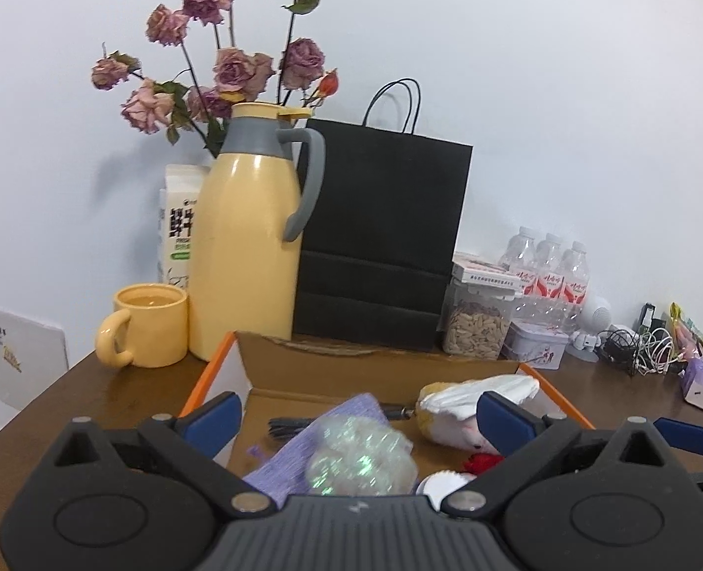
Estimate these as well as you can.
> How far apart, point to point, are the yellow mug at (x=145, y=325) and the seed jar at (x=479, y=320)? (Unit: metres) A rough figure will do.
about 0.47 m
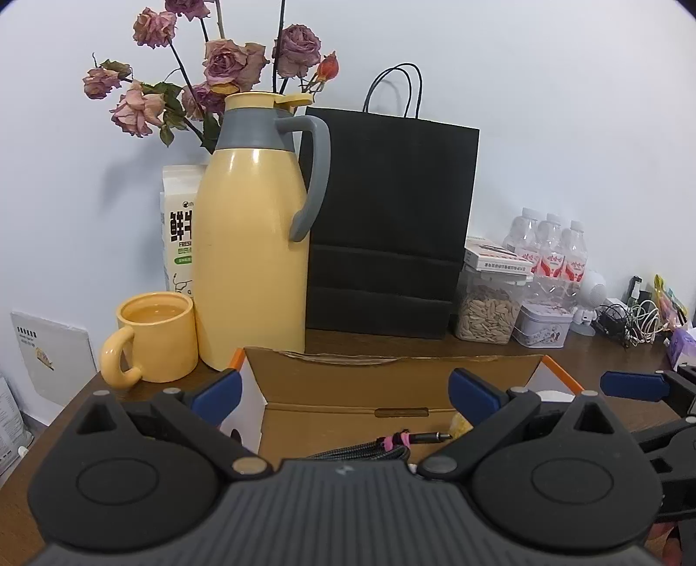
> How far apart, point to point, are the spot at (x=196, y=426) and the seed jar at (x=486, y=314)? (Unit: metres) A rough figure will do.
about 0.48 m
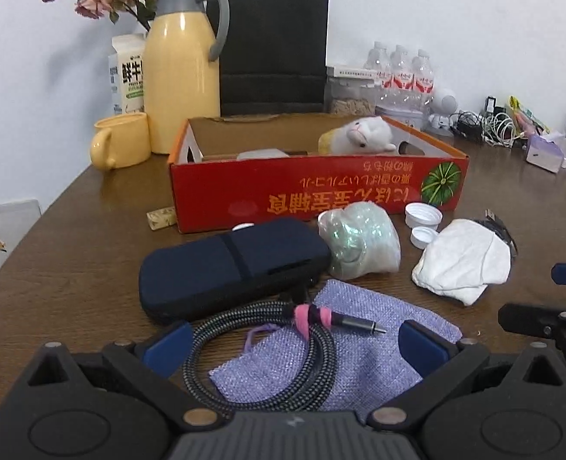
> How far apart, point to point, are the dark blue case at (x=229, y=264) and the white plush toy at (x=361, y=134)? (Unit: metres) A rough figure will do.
about 0.23 m
